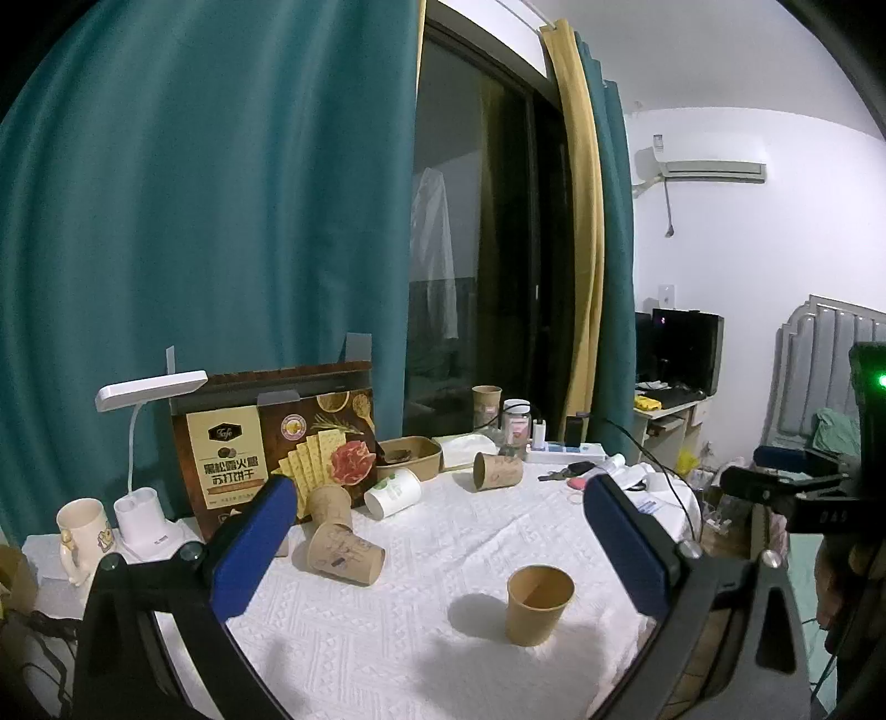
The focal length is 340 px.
Input: The white cloth at (x=432, y=238) is fixed in place. Closer to the camera or farther from it: which way does the white cup at (x=398, y=490) have to go to reach it?
Output: farther
Input: Is the white cup at (x=398, y=490) wider than what fits between fingers that open to 10 cm? Reply YES or NO.
Output: NO
Input: To get the white cup at (x=398, y=490) over to the plain kraft paper cup at (x=540, y=591), would it have to go right or left in the image?
Output: right
Input: Relative to the photo, should the white cloth at (x=432, y=238) be pushed down or up so it arrives at the plain kraft paper cup at (x=540, y=591)?
Output: down
Input: Depth from the camera, the plain kraft paper cup at (x=540, y=591) as reference: is the white cup at (x=398, y=490) farther or closer?
Output: farther
